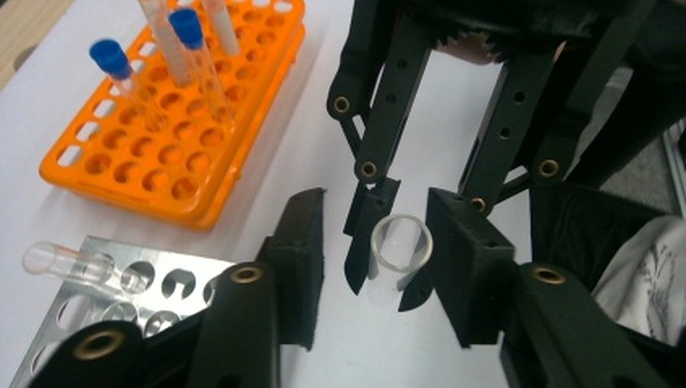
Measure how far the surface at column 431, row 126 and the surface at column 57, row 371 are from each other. 327 millimetres
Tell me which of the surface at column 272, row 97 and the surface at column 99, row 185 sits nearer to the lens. Going with the surface at column 99, row 185.
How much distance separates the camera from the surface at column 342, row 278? It's 272 millimetres away.
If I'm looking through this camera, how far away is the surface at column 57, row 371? 49 millimetres or so.
